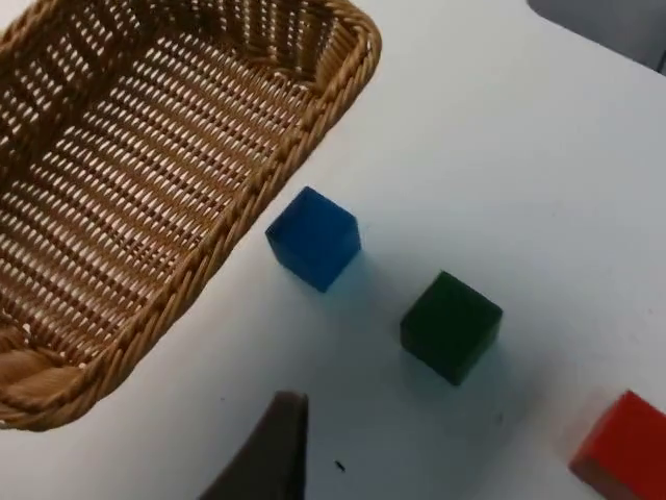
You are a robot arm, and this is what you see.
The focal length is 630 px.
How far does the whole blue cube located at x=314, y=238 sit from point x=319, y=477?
166mm
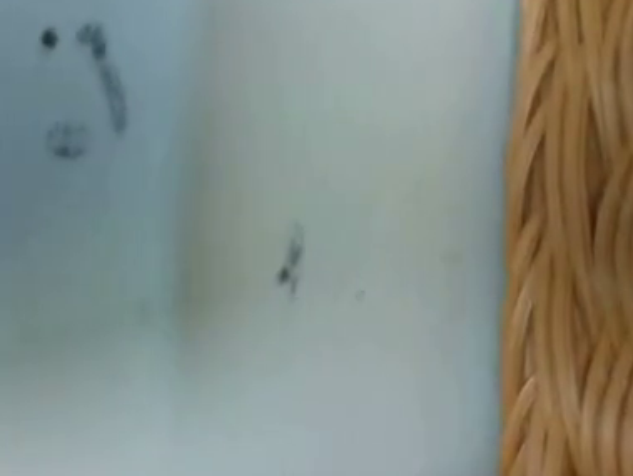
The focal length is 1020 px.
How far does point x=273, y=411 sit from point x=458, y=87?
65mm
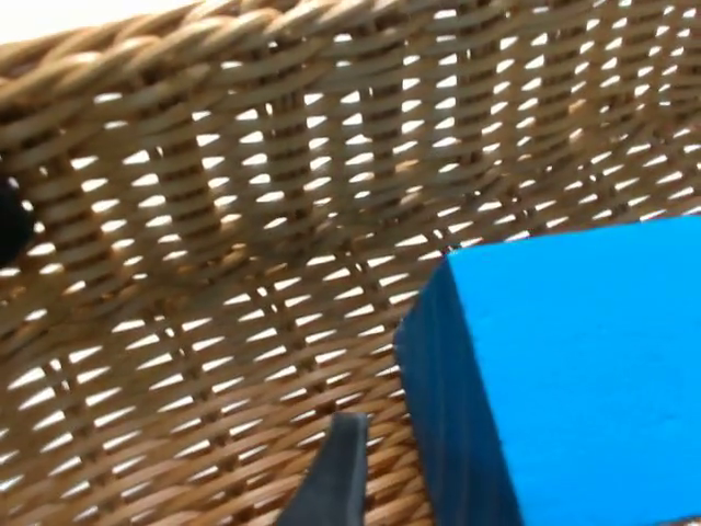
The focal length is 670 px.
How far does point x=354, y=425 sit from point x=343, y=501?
22mm
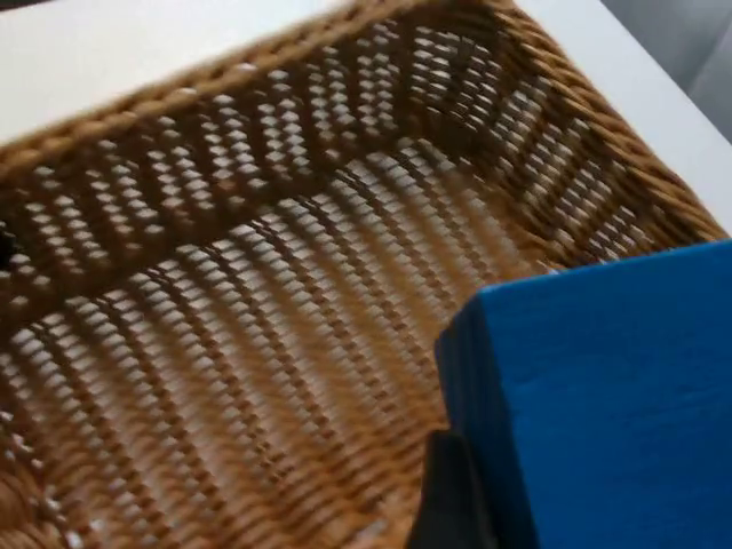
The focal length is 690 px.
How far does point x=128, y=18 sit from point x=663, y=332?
550mm
